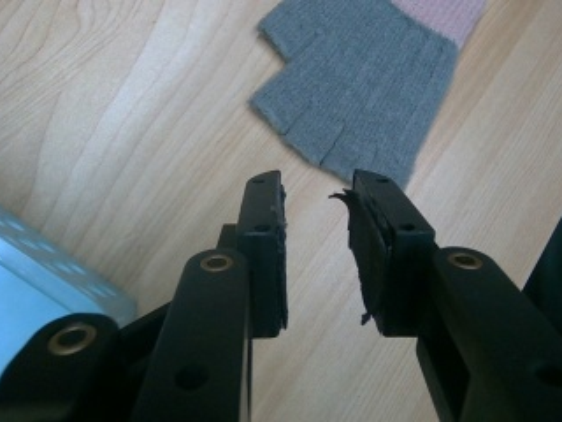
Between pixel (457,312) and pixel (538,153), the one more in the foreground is pixel (457,312).
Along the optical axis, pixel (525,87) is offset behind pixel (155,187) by 44 mm.
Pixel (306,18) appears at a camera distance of 213 mm.
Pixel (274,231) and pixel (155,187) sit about 123 mm from each other.
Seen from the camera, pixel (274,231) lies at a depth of 84 mm.
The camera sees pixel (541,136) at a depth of 232 mm.
